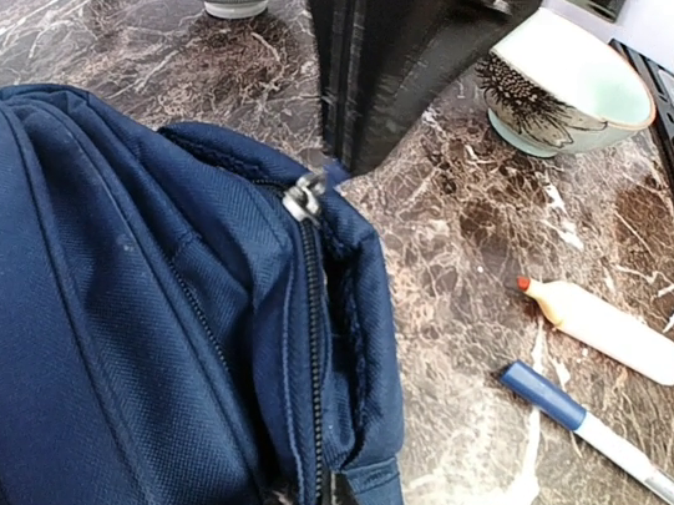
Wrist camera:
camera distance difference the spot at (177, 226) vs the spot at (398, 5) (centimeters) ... 4
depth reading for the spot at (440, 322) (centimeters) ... 17
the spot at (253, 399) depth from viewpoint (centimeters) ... 10
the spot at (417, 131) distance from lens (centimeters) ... 23
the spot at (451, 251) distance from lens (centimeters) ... 19
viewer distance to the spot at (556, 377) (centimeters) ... 16
